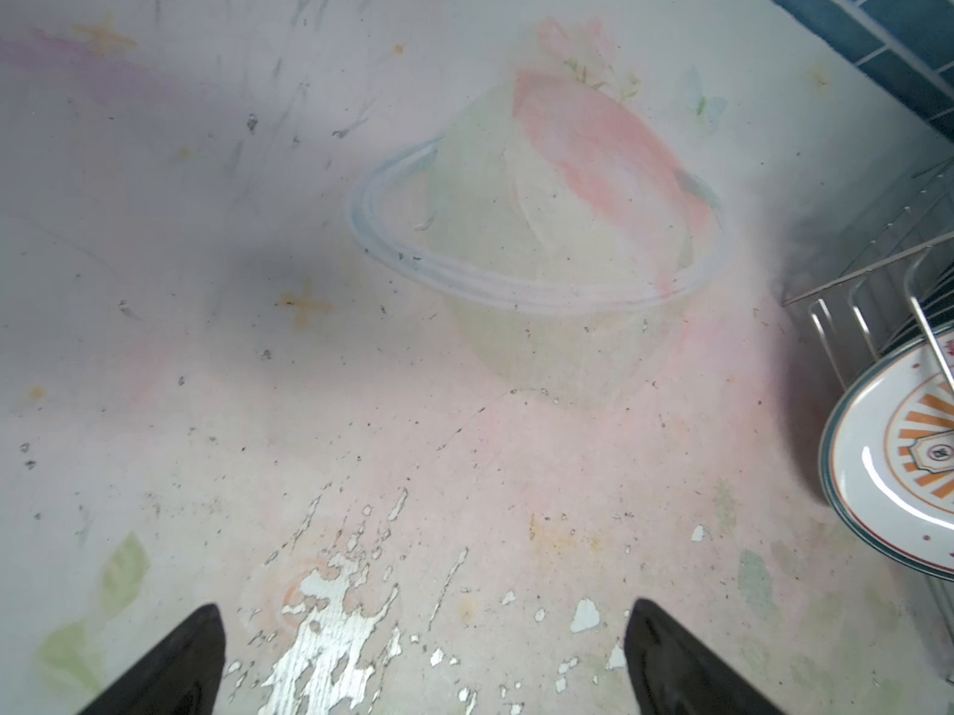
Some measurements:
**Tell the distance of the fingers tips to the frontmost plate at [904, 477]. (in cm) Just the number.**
36.5

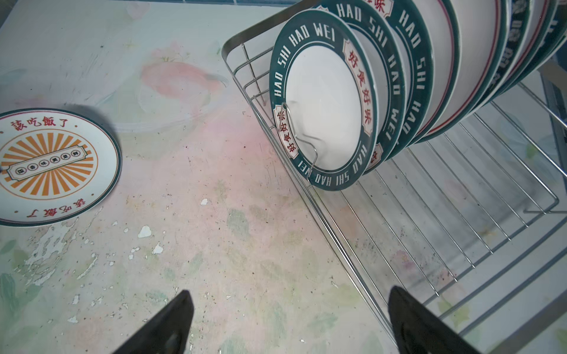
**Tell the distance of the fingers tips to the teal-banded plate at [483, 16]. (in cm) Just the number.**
24.5

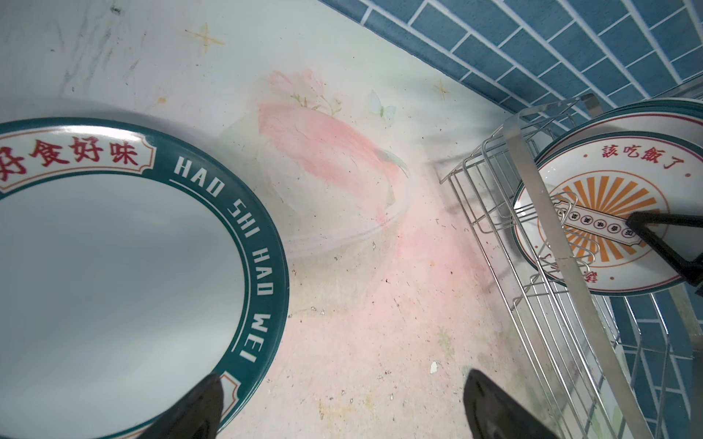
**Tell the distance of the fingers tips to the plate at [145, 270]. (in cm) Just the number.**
14.4

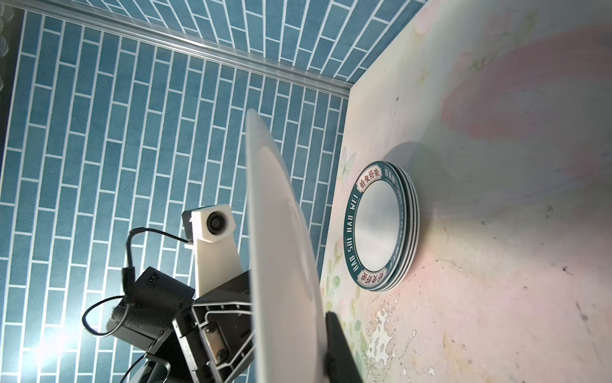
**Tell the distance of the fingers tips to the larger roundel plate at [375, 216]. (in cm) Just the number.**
27.6

